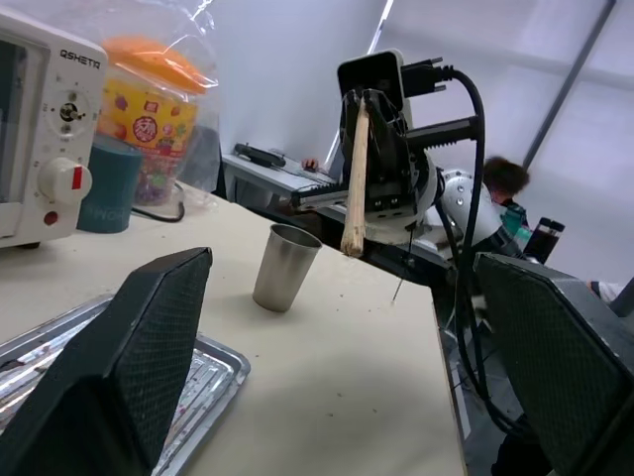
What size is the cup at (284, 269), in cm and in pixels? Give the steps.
True size ≈ 10.3 cm
Opposite edges: (271, 311), (299, 228)
Size in pixels = √((299 - 271)² + (311 - 228)²) = 88 px
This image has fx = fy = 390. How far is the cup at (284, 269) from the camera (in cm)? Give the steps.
Distance from the camera = focal length · true size / size in pixels = 390 · 10.3 / 88 = 45.6 cm
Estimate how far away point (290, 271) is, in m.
0.428
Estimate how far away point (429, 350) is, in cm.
50.4
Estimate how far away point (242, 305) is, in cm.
42.6
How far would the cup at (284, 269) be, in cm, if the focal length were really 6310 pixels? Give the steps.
Distance from the camera = focal length · true size / size in pixels = 6310 · 10.3 / 88 = 738.6 cm
